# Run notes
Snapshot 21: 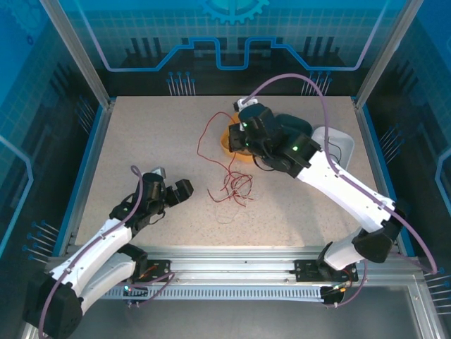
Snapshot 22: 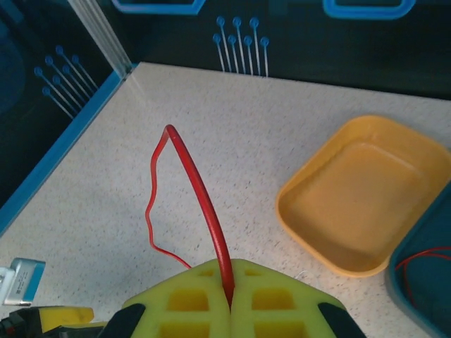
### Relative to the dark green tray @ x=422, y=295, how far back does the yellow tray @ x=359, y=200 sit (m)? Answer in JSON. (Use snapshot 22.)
{"estimate_m": 0.08}

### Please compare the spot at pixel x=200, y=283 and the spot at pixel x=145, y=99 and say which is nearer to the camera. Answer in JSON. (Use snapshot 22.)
{"estimate": "spot at pixel x=200, y=283"}

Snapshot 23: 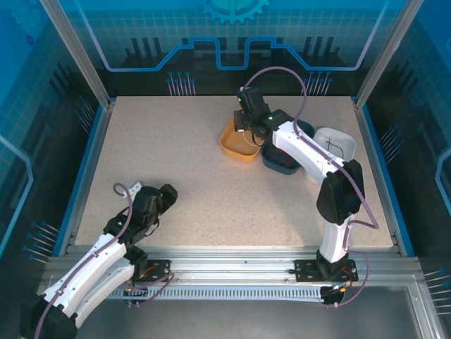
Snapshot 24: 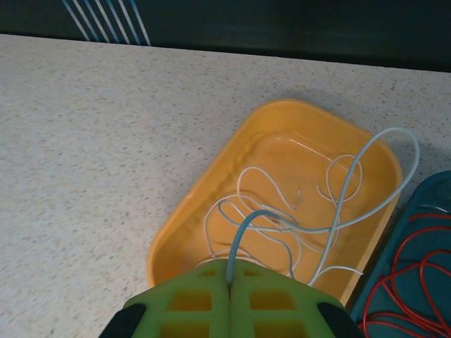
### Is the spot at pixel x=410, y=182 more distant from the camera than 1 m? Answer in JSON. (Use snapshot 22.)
{"estimate": false}

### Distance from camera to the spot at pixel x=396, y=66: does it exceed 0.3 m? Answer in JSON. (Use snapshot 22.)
{"estimate": true}

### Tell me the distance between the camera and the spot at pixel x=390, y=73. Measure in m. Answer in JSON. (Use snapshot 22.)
{"estimate_m": 0.51}

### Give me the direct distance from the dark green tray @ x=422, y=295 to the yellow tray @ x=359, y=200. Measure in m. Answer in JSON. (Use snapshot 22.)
{"estimate_m": 0.15}

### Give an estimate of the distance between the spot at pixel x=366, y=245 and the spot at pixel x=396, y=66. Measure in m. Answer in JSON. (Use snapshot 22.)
{"estimate_m": 0.33}

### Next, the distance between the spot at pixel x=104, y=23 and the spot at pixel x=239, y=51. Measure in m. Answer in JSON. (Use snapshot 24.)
{"estimate_m": 0.21}

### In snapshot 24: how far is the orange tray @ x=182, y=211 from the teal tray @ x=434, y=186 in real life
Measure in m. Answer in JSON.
{"estimate_m": 0.24}

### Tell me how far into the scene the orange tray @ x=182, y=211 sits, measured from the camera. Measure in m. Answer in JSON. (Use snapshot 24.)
{"estimate_m": 0.26}

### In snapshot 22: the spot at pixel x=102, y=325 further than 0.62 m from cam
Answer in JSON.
{"estimate": false}

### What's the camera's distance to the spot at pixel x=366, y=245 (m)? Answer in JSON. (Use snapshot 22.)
{"estimate_m": 0.40}

